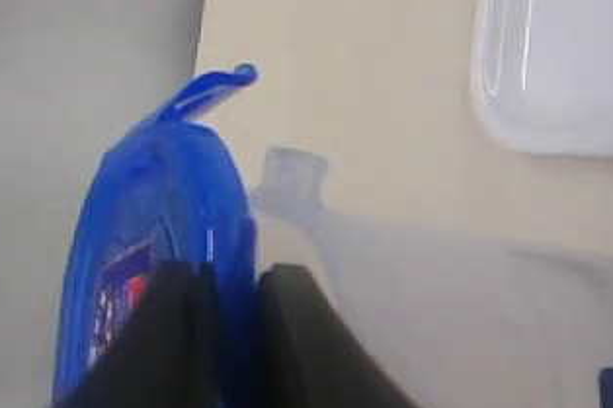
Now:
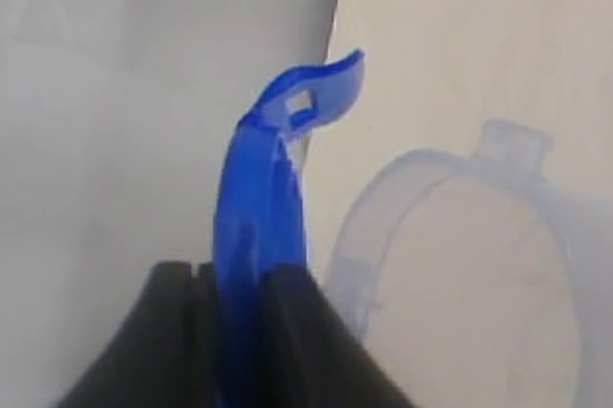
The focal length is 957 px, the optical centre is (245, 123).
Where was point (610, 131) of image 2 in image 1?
[460, 121]
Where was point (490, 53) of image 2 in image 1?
[349, 47]
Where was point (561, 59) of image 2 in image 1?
[413, 51]
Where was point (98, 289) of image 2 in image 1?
out of view
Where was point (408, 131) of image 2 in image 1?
[277, 129]
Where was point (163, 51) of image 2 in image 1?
[25, 61]
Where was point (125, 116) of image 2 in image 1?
out of view
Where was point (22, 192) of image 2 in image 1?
out of view
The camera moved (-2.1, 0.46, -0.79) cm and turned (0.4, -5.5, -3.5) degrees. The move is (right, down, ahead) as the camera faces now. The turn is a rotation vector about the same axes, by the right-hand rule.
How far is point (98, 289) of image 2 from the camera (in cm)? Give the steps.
In image 1: out of view, so can't triangulate
Depth by eye: about 55.0 cm
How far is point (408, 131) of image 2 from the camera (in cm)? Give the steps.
In image 1: (277, 129)
Lens distortion: small
With the camera's turn undone = (277, 129) rotated by (-0.4, 5.5, 3.5) degrees = (369, 141)
Parallax in x = 369 - 408 = -39 px
Pixels from centre = 369 - 245 = 124 px
Depth = (focal length * move right - pixels from centre * move ahead) / parallax = (957 * (-2.1) - 124 * (-0.79)) / (-39) = (-2009.7 - (-97.96)) / (-39) = -1911.74 / (-39) = 49.0 cm
